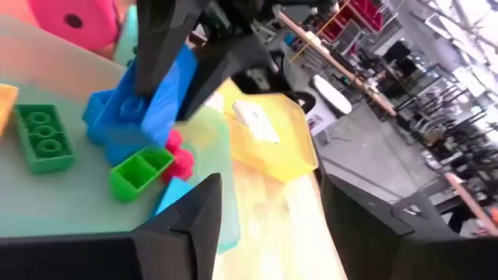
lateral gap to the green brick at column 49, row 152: Left: 18.8 cm.
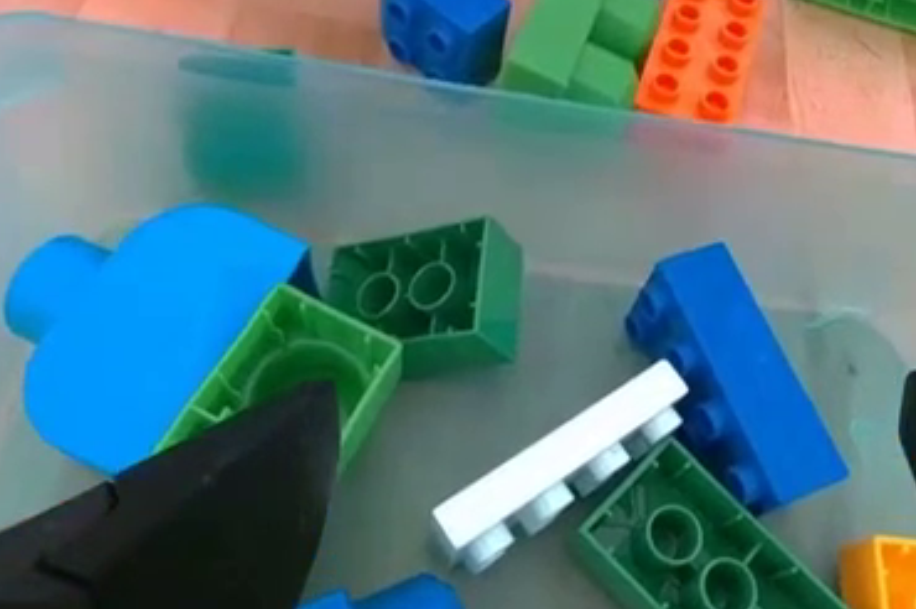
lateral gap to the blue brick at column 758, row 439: Right: 3.9 cm.
